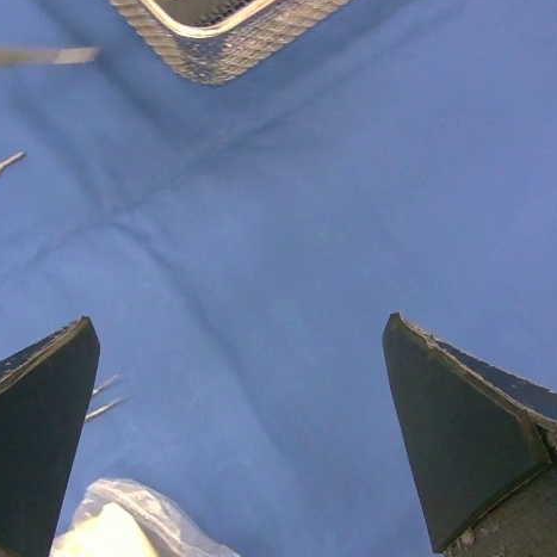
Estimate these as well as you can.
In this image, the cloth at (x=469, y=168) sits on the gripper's right.
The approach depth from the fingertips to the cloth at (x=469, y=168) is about 18.4 centimeters.
